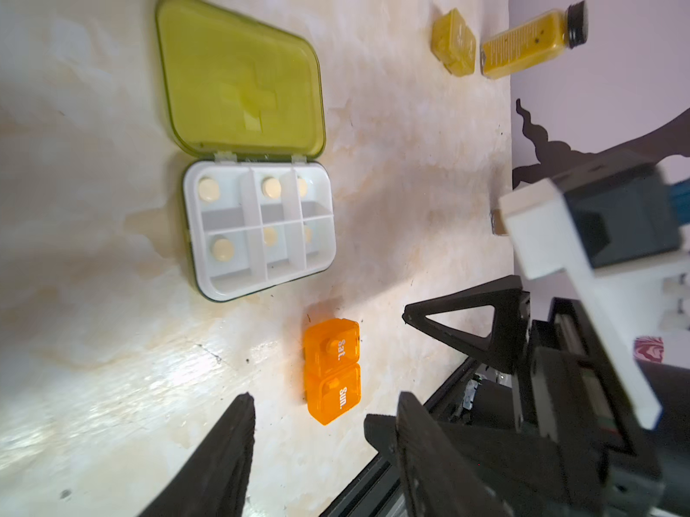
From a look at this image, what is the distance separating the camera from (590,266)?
0.116m

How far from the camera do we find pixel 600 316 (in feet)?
0.394

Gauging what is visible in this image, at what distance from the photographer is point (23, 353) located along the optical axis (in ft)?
0.333

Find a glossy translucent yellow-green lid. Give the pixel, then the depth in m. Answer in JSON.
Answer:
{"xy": [241, 81], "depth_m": 0.159}

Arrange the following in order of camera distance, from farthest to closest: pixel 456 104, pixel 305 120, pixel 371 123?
pixel 456 104, pixel 371 123, pixel 305 120

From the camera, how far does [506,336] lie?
0.210 m

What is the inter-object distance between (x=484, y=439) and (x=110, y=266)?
171 millimetres

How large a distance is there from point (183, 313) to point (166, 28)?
0.130 meters

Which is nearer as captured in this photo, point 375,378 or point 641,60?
point 375,378

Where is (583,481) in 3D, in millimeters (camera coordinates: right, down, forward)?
(77, 68, 103)

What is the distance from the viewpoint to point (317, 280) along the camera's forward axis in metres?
0.212

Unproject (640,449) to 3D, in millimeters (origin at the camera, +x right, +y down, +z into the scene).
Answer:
(101, 62, 111)

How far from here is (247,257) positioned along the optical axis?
15.7 centimetres

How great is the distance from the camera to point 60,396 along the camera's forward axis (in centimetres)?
11.0

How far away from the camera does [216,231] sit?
0.144m

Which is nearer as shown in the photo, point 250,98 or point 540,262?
point 540,262

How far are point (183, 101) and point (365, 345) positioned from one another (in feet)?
0.695

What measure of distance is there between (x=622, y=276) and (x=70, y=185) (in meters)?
0.214
